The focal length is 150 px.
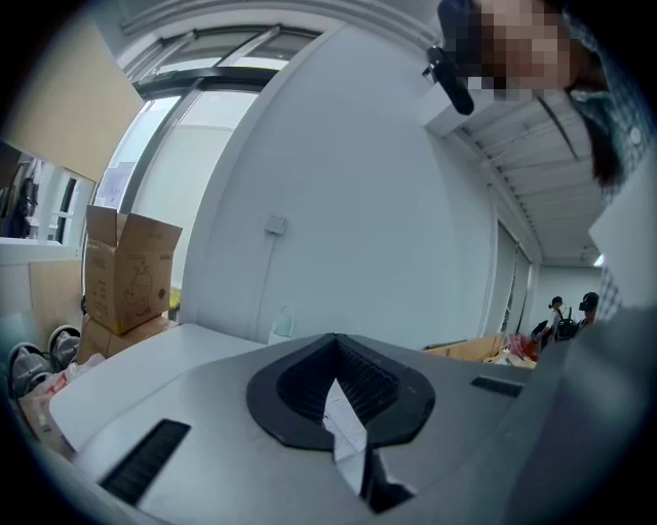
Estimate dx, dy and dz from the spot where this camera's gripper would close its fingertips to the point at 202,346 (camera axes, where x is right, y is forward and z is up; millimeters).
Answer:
(-437, 287, -232)

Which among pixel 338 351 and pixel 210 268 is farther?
pixel 210 268

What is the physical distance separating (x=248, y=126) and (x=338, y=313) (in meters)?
1.05

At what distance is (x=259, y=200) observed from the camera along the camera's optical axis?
24.64 inches

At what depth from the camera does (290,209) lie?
661 millimetres

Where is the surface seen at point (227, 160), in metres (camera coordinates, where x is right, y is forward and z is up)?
(-0.479, 0.570, 0.476)

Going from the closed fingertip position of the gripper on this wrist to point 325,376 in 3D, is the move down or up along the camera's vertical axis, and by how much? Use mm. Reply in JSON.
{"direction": "down", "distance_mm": 27}

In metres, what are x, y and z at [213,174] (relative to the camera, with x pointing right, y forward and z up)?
(-0.535, 0.554, 0.400)

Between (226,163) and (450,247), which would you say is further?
(450,247)

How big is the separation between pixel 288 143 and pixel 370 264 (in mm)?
738

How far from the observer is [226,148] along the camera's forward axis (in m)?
0.56

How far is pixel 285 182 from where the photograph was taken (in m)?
0.65

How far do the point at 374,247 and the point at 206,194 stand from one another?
83.3 centimetres

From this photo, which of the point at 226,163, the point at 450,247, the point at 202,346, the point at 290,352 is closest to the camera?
the point at 290,352

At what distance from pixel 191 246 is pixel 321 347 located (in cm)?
75.0

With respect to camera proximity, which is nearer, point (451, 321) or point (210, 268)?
point (210, 268)

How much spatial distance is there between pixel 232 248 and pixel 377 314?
76.6 cm

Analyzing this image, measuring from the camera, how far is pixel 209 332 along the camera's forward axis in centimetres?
49.0

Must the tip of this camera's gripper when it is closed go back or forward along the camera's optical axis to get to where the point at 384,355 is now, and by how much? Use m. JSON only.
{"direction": "back", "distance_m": 0.033}

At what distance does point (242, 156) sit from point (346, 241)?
0.65 meters

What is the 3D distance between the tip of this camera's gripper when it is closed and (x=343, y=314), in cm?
65.0

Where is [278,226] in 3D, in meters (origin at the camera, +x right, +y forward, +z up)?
(-0.218, 0.635, 0.153)

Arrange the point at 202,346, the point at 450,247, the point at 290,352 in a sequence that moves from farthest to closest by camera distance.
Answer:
1. the point at 450,247
2. the point at 202,346
3. the point at 290,352

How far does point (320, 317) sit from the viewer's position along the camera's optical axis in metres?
0.70

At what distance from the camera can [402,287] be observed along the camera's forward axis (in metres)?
0.81

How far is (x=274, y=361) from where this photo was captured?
0.07m

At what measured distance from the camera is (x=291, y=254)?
665 millimetres
